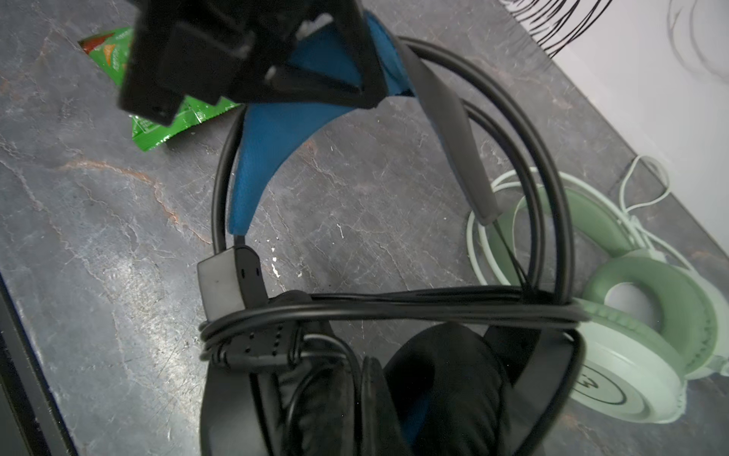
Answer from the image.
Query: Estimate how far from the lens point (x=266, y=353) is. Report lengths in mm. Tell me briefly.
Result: Point (x=266, y=353) has a depth from the camera of 96 millimetres.
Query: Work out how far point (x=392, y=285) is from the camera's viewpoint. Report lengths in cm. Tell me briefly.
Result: Looking through the camera, point (x=392, y=285) is about 25.9 centimetres away.
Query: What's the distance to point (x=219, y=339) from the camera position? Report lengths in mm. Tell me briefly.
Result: Point (x=219, y=339) sits 109 millimetres from the camera.
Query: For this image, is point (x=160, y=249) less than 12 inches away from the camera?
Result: Yes
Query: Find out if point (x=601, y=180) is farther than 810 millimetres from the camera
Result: No
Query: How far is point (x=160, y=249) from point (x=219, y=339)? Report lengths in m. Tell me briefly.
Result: Straight-line distance, point (x=160, y=249) to point (x=219, y=339): 0.166 metres.
